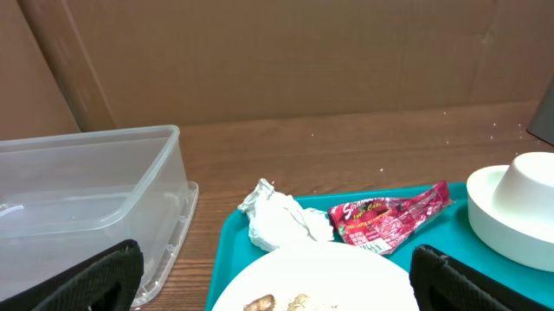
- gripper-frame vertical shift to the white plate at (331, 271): 13.6 cm down
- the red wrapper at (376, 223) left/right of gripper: right
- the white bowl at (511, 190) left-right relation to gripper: right
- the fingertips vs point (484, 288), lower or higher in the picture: higher
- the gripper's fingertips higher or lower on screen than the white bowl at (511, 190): lower
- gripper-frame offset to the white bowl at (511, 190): 21.4 cm to the right; 6.8 cm down; 14.4 cm forward
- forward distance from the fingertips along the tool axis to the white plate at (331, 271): 11.3 cm
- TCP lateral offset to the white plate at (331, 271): 5.0 cm to the right
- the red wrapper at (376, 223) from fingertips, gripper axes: 10.6 cm to the right; 12.6 cm down; 17.0 cm forward
